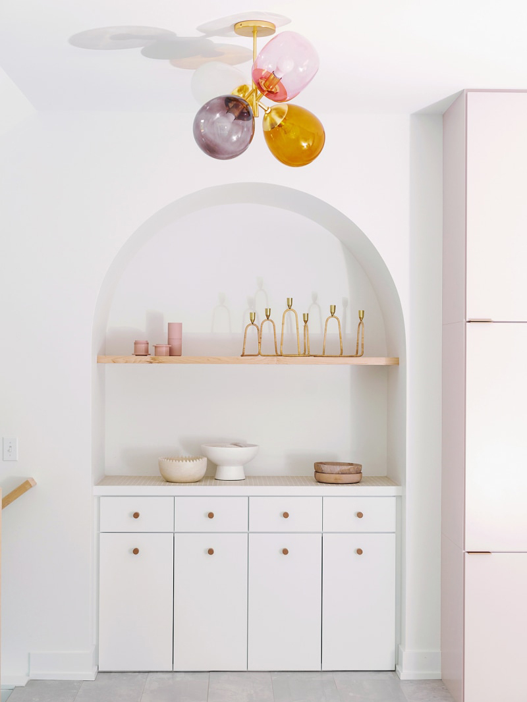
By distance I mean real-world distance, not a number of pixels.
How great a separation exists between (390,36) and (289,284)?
57.1 inches

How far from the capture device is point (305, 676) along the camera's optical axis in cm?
308

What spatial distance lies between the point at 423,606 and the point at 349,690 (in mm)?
497

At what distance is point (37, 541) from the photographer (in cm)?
305

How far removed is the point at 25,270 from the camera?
121 inches

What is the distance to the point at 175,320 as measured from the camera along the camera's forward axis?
3496 mm

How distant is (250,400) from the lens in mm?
3516

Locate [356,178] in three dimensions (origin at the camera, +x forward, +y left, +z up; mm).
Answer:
(3109, -430, 802)

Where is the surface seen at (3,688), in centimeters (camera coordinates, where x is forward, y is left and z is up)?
(295, 114, -149)

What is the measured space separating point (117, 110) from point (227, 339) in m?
1.22

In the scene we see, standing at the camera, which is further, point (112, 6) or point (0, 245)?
point (0, 245)

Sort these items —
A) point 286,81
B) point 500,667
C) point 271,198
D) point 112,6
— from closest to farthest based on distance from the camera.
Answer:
point 286,81
point 112,6
point 500,667
point 271,198

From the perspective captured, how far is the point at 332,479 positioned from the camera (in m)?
3.21

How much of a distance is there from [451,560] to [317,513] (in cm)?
63

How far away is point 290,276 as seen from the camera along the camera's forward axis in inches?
139

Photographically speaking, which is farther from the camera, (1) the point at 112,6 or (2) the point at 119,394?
(2) the point at 119,394

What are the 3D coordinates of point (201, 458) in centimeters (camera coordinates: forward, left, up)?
(325, 30, -52)

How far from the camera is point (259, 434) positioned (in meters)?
3.51

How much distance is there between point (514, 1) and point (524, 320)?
125cm

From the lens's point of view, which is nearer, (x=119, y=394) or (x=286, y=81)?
(x=286, y=81)

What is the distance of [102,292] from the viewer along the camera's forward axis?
124 inches

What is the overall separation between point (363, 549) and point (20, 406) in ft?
5.67

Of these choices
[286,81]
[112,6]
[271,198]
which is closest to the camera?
[286,81]
